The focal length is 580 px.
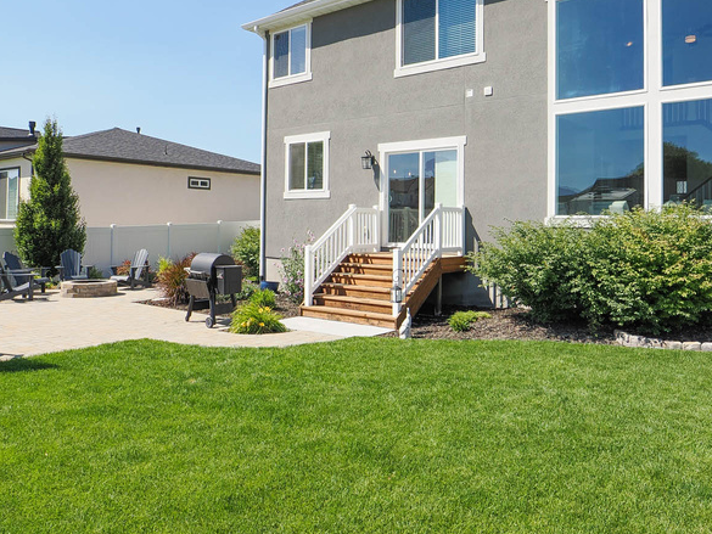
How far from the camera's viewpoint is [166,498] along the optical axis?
11.7 ft

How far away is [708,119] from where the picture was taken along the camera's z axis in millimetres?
8461

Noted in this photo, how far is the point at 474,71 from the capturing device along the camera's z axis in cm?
1097

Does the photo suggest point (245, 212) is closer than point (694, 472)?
No

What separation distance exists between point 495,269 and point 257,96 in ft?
29.8

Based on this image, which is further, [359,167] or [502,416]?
[359,167]

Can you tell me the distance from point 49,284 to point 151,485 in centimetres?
1436

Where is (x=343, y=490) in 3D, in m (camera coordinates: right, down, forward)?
(-0.06, 1.31, 3.64)

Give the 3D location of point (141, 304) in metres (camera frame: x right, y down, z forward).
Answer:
(-4.71, 0.78, 13.33)

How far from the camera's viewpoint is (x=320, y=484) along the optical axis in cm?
374

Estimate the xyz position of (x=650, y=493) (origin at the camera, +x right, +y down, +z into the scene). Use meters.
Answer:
(1.76, 1.33, 3.55)

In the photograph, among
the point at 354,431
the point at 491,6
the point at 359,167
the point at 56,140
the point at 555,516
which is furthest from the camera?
the point at 56,140

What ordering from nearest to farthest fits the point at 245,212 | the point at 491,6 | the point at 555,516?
the point at 555,516 < the point at 491,6 < the point at 245,212

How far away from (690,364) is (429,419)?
3.47m

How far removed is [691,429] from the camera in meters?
4.55

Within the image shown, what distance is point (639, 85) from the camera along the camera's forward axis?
907 centimetres

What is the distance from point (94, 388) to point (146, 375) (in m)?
0.61

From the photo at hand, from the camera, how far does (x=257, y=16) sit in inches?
560

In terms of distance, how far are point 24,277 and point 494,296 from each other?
1156cm

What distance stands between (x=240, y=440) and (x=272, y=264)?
10.5m

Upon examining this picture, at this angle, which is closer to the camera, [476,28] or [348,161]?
[476,28]

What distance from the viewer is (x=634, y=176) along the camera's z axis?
9172 mm

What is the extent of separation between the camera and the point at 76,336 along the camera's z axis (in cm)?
926
